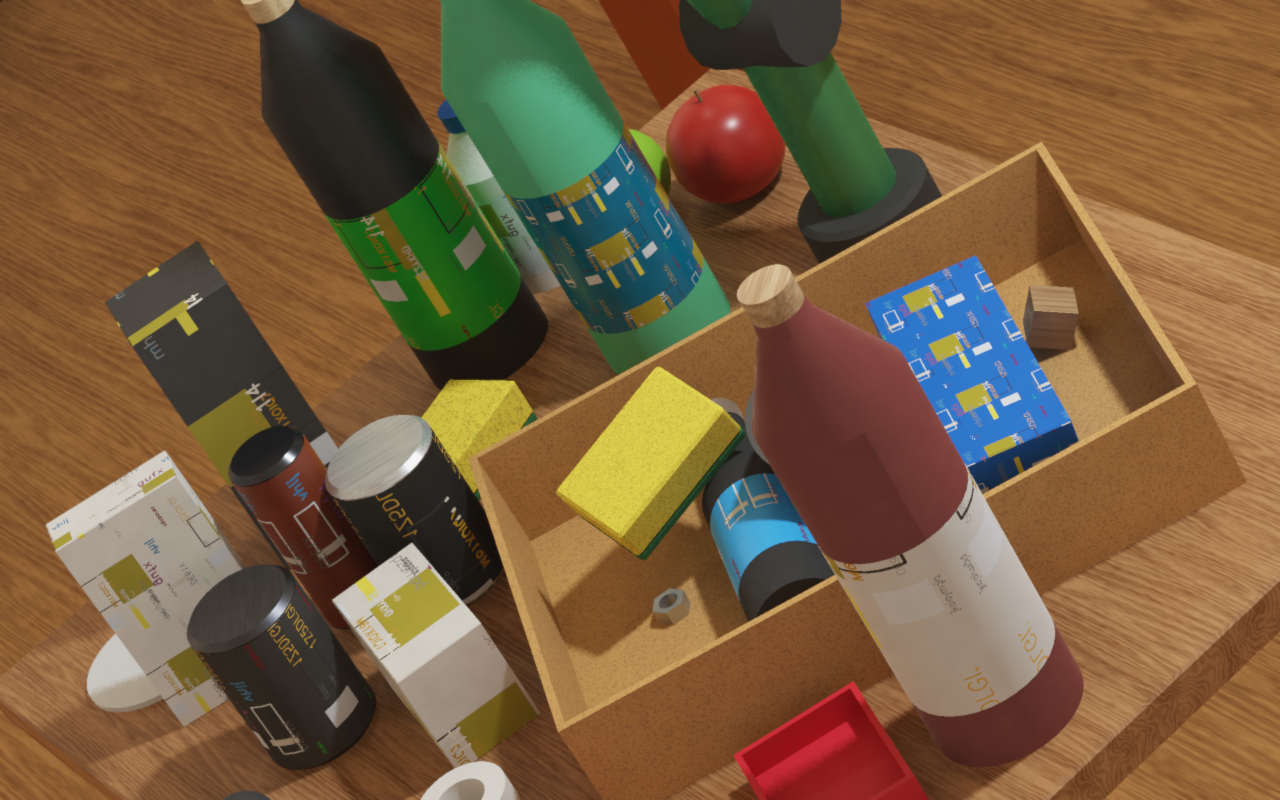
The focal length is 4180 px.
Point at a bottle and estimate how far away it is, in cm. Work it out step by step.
Position in the image: (906, 529)
Edges: (823, 553), (967, 468)
Apparent size = √((967 − 823)² + (553 − 468)²) = 167 px
Real size ≈ 8.7 cm
Depth = focal length × real size ÷ apparent size = 4180 × 8.7 ÷ 167 = 217.8 cm
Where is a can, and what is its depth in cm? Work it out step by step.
Position in the image: (414, 503)
Edges: (360, 430), (474, 602)
Apparent size = √((474 − 360)² + (602 − 430)²) = 206 px
Real size ≈ 12.7 cm
Depth = focal length × real size ÷ apparent size = 4180 × 12.7 ÷ 206 = 257.7 cm
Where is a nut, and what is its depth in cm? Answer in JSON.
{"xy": [671, 606], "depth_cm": 245.9}
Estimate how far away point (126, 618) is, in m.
2.577
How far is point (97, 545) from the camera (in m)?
2.548
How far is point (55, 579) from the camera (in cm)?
444.9
